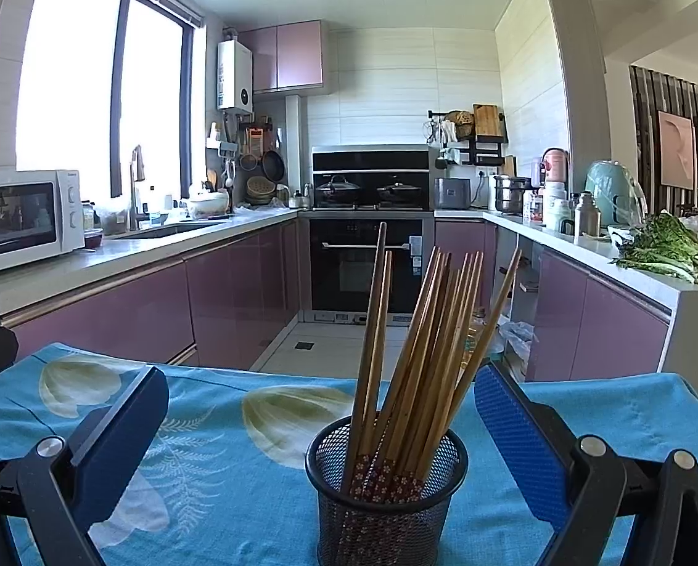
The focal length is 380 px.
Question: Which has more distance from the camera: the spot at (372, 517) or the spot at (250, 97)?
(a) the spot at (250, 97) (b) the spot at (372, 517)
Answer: a

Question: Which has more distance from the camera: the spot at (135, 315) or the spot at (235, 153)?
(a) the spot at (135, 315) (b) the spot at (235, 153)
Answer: b

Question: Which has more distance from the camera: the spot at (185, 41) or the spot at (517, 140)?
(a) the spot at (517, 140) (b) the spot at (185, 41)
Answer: a

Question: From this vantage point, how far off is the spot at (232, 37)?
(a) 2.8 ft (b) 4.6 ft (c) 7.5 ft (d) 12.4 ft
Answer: c

